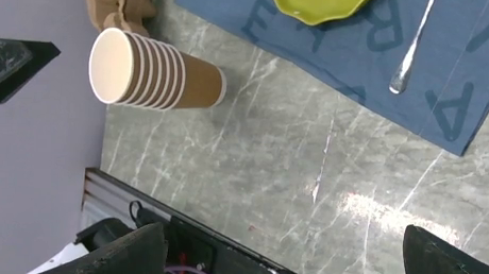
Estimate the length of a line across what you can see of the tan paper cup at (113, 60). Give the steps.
Physical size: about 9.3 cm
Endpoints: (113, 28), (113, 103)
Size in pixels = 103 - 28 = 75 px
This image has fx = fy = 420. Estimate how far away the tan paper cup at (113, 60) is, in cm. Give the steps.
Depth = focal length * physical size / size in pixels = 420 * 9.3 / 75 = 52.1 cm
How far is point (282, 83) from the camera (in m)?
0.559
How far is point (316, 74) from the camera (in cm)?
52.4
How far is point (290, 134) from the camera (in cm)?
55.6
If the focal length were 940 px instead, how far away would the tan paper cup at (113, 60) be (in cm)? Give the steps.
Depth = focal length * physical size / size in pixels = 940 * 9.3 / 75 = 116.6 cm
